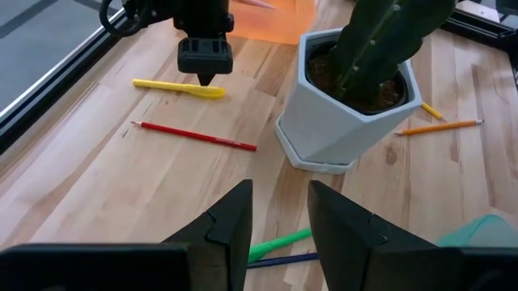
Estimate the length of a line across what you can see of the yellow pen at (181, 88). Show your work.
True span ≈ 13.5 cm
Edge pixels: (132, 83), (224, 94)
Span in pixels = √((224 − 132)² + (94 − 83)²) = 93 px
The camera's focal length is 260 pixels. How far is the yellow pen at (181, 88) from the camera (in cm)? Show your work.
Distance from the camera = focal length × true span ÷ span in pixels = 260 × 13.5 ÷ 93 = 37.7 cm
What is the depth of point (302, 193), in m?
0.34
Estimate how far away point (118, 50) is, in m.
0.41
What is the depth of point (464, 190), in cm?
39.1
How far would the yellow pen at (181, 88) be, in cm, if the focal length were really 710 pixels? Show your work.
Distance from the camera = focal length × true span ÷ span in pixels = 710 × 13.5 ÷ 93 = 103.1 cm
